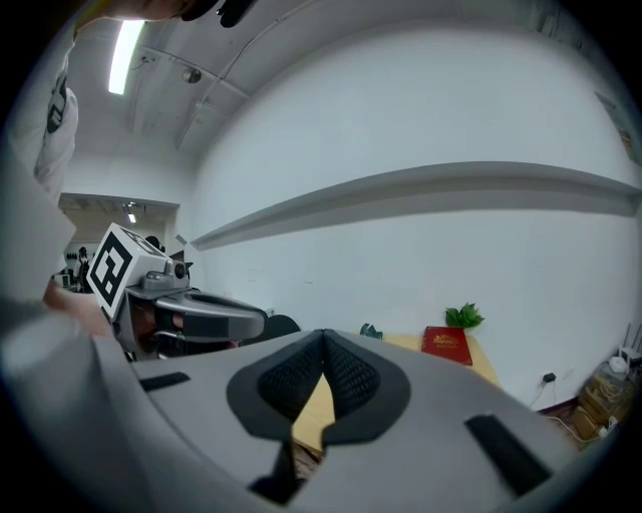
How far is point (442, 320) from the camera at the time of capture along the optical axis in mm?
588

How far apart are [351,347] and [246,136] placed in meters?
1.797

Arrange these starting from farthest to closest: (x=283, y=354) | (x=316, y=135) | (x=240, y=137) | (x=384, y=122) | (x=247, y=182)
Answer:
(x=240, y=137) > (x=247, y=182) > (x=316, y=135) > (x=384, y=122) > (x=283, y=354)

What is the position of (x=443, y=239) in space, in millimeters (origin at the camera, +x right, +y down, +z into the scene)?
(558, -74, 590)

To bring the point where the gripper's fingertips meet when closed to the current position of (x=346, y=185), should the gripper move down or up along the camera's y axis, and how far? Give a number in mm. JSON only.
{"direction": "up", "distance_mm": 400}

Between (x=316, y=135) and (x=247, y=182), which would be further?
(x=247, y=182)

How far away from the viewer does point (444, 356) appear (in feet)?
1.275

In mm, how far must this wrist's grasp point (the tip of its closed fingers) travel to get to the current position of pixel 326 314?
874

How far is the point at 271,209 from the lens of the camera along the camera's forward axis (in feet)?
3.306

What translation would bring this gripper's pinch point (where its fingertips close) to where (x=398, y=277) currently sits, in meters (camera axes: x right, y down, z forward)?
(0.383, 0.052, 0.597)

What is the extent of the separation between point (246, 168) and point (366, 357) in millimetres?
1488

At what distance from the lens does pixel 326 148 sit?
71.4 cm

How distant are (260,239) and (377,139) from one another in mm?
1108

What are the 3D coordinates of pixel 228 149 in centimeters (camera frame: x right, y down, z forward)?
(-108.9, -122.0, 135.6)

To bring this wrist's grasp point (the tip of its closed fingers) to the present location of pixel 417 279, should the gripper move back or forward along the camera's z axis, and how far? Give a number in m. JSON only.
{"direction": "forward", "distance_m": 0.550}

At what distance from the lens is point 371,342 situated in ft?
0.287

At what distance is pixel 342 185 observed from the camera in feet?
2.303

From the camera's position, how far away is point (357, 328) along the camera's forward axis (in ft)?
2.674

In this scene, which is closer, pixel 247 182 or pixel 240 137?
pixel 247 182

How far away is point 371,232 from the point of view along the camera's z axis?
2.525ft

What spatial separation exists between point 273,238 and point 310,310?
1.997 feet

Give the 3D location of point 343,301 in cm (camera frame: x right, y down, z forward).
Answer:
(11.9, 26.5, 86.0)

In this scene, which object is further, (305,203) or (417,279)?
(305,203)

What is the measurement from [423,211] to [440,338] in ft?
1.896

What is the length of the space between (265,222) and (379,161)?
969mm

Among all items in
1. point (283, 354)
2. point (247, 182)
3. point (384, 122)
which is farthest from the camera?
point (247, 182)

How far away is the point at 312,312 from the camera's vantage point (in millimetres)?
977
